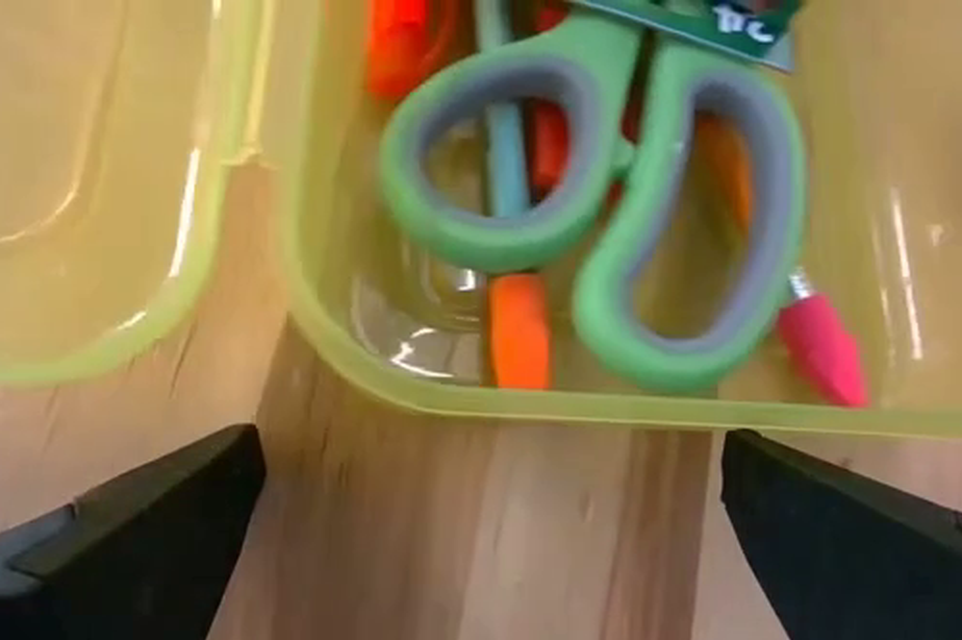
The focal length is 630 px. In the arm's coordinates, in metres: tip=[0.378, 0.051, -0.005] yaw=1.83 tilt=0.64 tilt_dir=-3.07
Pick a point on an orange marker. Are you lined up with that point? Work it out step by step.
Orange marker: pixel (518, 318)
Spot straight below the gripper: (490, 465)
Offset right in the image ≈ 0.002 m
Offset up in the image ≈ 0.024 m
Image right, in the arm's axes = (cos(yaw), sin(yaw)) = (cos(1.83), sin(1.83)) = (-0.256, 0.967)
Image up, in the arm's axes = (-sin(yaw), cos(yaw)) = (-0.967, -0.256)
Move = offset right × image right + offset up × image up = 0.002 × (-0.256, 0.967) + 0.024 × (-0.967, -0.256) = (-0.024, -0.004) m
Target = tip + move = (0.378, 0.051) + (-0.024, -0.004) = (0.354, 0.047) m
Length of the move = √((-0.024)² + (-0.004)²) = 0.024 m
Lined up (within 0.02 m)? 0.024 ≥ 0.02, so no
